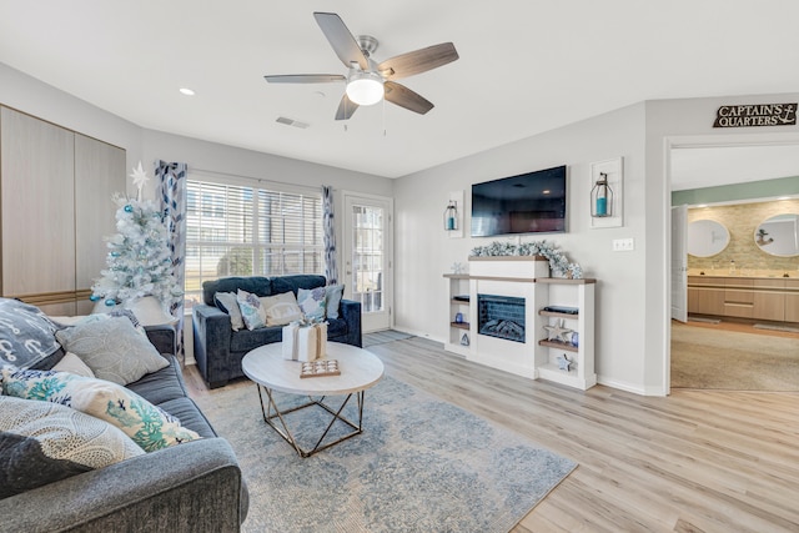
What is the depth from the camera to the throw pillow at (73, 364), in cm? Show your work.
Edges: (51, 369), (95, 377)
Actual size across the view ~ 21.4 cm
Size in the image = sqrt((95 - 51)**2 + (377 - 369)**2) = 45 px
Focal length ~ 340 px
Depth = focal length * actual size / size in the image = 340 * 21.4 / 45 = 161.7 cm
